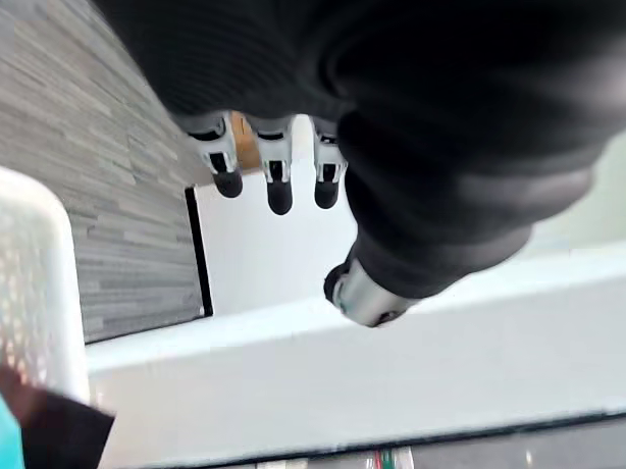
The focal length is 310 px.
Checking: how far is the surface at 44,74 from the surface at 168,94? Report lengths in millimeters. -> It's about 1144 mm.
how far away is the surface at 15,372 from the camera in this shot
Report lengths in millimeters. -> 175 mm from the camera.
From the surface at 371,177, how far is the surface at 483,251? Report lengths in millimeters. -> 33 mm or so.
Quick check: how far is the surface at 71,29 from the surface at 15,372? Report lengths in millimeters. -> I'd say 1248 mm.
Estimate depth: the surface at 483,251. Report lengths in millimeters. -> Depth: 72 mm.
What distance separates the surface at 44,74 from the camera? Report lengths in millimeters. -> Estimated at 874 mm.
